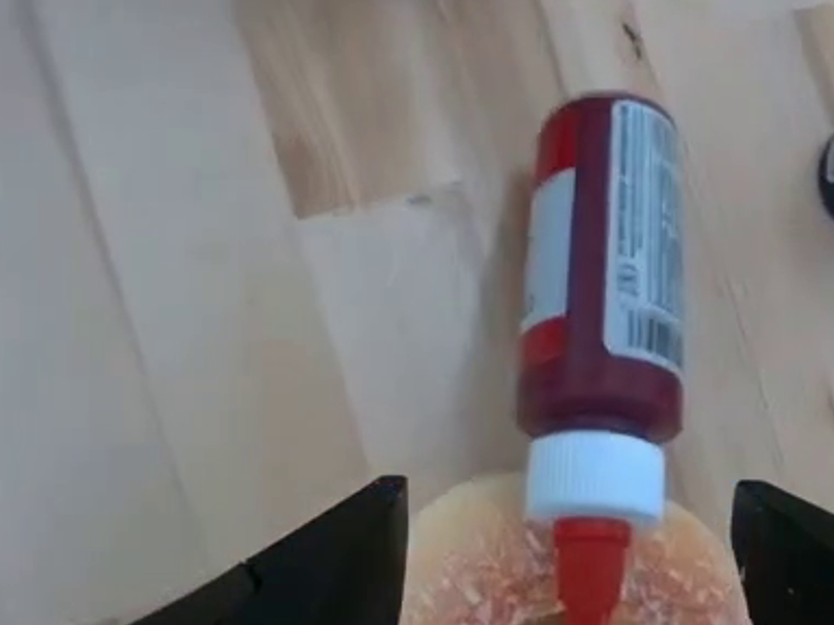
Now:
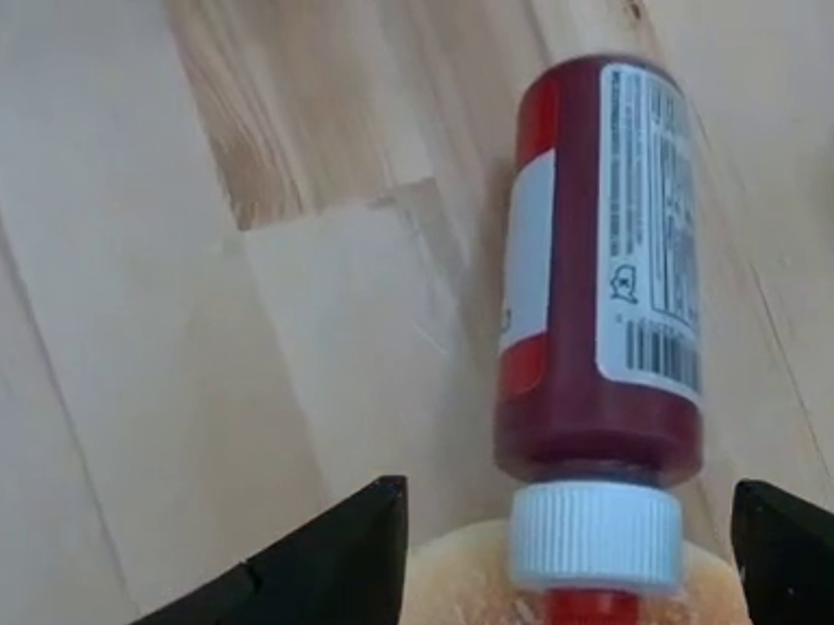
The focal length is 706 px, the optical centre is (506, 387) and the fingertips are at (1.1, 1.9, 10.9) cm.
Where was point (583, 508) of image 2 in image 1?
[587, 454]
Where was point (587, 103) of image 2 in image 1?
[601, 132]
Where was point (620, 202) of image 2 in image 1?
[625, 215]
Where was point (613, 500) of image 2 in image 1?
[612, 448]
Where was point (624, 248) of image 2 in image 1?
[628, 252]
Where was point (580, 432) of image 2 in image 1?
[588, 395]
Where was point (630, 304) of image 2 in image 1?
[632, 297]
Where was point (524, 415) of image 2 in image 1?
[541, 380]
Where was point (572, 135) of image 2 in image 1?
[588, 158]
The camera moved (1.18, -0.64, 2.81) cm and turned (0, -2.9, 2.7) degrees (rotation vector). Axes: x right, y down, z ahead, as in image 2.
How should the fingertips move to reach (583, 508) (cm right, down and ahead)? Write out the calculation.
Same point in image 1: (587, 454)
Lens distortion: small
With the camera's turn undone = (587, 454) rotated by (0, 2.9, -2.7) degrees = (627, 450)
Disparity in y = 450 - 508 = -58 px
Pixels from centre = 450 - 387 = 63 px
Depth = (focal length × move down - pixels from centre × move ahead) / disparity = (706 × (-0.64) - 63 × 2.81) / (-58) = (-451.84 - 177.03) / (-58) = -628.87 / (-58) = 10.8 cm
Right of the camera = (x - centre x) × depth / focal length = (583 - 506) × 10.8 / 706 = 1.2 cm
Down from the camera = (y - centre y) × depth / focal length = (508 - 387) × 10.8 / 706 = 1.9 cm
Offset = (right, down, depth) - fingertips = (1.2, 1.9, 10.8) - (1.1, 1.9, 10.9) = (0.1, 0.0, -0.1) cm
Would closing now pinch that exact spot? yes
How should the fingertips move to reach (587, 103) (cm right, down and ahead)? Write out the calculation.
Same point in image 1: (601, 132)
Lens distortion: small
With the camera's turn undone = (601, 132) rotated by (0, 2.9, -2.7) degrees = (625, 125)
Disparity in x = 625 - 587 = 38 px
Pixels from centre = 625 - 506 = 119 px
Depth = (focal length × move right - pixels from centre × move ahead) / disparity = (706 × 1.18 - 119 × 2.81) / 38 = (833.08 - 334.39) / 38 = 498.69 / 38 = 13.1 cm
Right of the camera = (x - centre x) × depth / focal length = (587 - 506) × 13.1 / 706 = 1.5 cm
Down from the camera = (y - centre y) × depth / focal length = (103 - 387) × 13.1 / 706 = -5.3 cm
Offset = (right, down, depth) - fingertips = (1.5, -5.3, 13.1) - (1.1, 1.9, 10.9) = (0.4, -7.2, 2.2) cm
Would closing now pinch that exact spot? no
